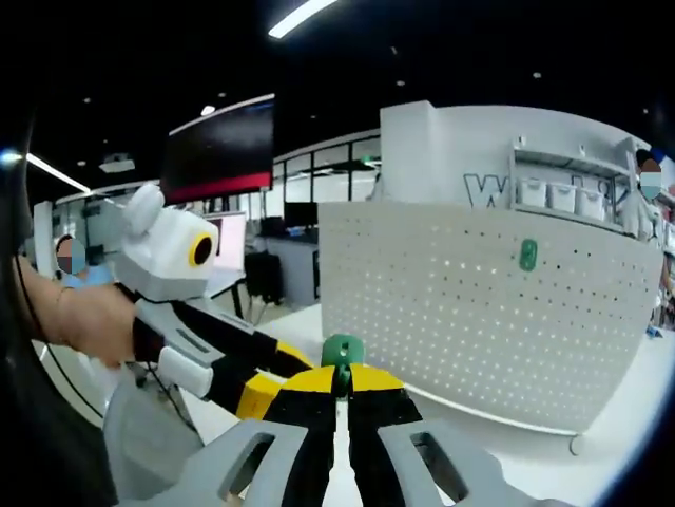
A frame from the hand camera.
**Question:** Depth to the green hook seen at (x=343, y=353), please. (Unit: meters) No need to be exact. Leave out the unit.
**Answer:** 0.12

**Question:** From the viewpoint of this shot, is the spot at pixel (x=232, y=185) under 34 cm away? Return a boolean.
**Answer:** False

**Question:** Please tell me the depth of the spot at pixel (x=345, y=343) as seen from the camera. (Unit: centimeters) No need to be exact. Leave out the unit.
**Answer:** 13

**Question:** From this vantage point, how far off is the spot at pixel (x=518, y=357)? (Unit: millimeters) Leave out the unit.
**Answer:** 249

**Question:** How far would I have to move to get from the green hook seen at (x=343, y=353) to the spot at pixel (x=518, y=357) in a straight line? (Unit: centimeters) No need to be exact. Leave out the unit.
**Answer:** 32

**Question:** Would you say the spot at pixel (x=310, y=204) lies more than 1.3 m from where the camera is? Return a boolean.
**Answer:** True

